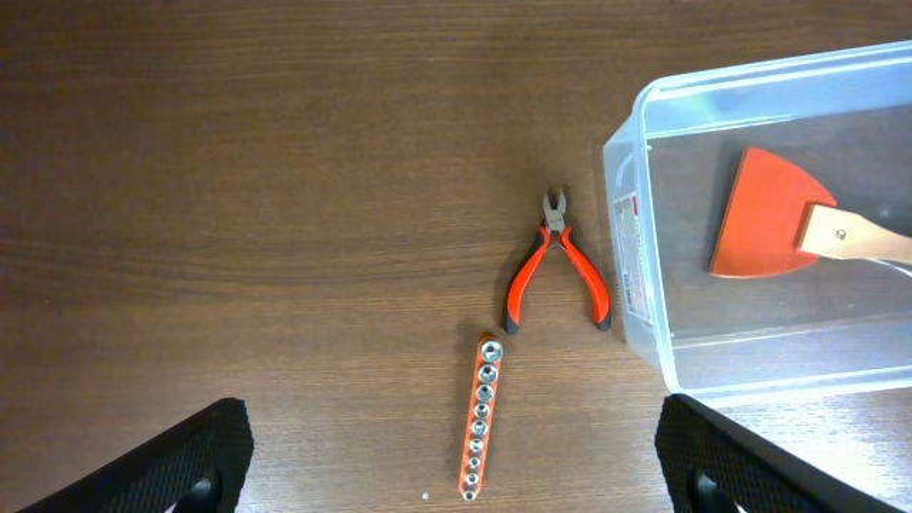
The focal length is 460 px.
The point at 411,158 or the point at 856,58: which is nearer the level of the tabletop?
the point at 411,158
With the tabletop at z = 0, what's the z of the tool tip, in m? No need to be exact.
0.26 m
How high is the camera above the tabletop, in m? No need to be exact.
0.36 m
